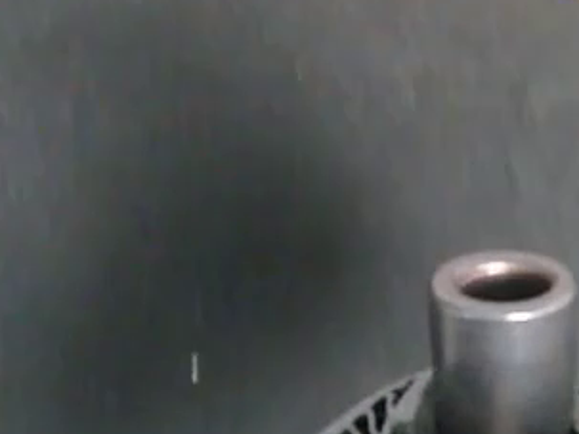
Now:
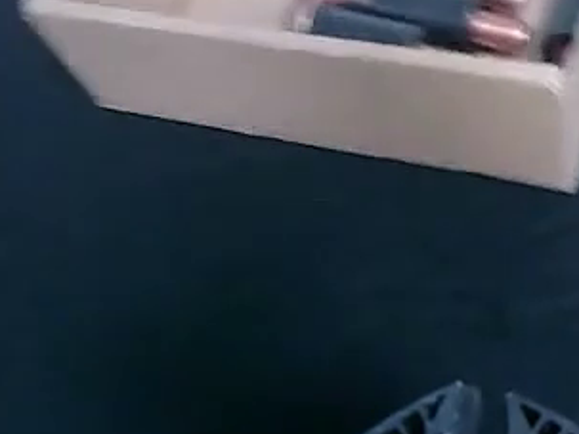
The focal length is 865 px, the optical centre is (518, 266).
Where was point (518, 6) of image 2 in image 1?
out of view
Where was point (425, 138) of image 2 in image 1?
out of view
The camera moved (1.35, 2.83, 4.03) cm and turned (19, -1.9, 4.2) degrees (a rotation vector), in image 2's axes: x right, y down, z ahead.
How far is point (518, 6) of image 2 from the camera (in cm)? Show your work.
Same point in image 1: out of view, so can't triangulate
Depth: about 27.9 cm
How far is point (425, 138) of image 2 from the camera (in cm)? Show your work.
Same point in image 1: out of view, so can't triangulate
Depth: about 24.7 cm
